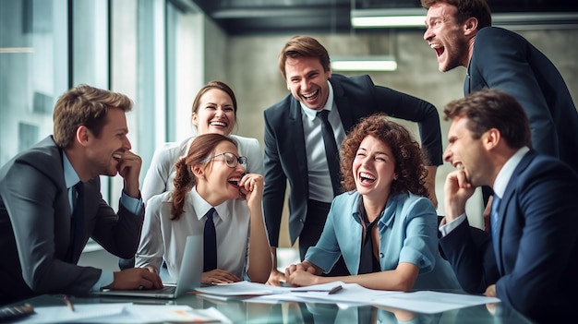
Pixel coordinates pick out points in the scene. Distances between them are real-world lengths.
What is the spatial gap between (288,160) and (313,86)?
1.38ft

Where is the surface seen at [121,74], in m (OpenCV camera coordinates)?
(-1.61, -0.84, 6.47)

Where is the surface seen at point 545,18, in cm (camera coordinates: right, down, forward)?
(308, -172, 810)

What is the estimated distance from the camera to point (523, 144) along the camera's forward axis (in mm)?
1955

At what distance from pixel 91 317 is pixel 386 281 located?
3.40 feet

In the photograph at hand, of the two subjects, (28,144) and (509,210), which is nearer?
(509,210)

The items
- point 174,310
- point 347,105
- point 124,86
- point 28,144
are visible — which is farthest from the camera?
point 124,86

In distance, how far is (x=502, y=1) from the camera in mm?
8109

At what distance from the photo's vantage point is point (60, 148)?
2303mm

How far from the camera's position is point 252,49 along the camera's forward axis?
33.7 feet

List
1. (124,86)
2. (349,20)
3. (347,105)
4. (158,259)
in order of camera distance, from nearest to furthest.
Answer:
(158,259)
(347,105)
(124,86)
(349,20)

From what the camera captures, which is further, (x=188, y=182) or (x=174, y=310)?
(x=188, y=182)

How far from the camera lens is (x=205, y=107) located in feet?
11.3

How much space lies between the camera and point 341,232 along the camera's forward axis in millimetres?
2748

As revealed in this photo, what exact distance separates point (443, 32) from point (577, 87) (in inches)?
303

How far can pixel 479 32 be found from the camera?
2453mm

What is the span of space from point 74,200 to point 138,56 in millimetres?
4843

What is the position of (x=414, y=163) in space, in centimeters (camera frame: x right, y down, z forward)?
(51, 1, 274)

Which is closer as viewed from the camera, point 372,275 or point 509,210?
point 509,210

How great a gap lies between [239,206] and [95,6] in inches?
147

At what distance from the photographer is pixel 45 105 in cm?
504

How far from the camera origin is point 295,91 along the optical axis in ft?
11.1

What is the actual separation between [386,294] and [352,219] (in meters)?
0.66
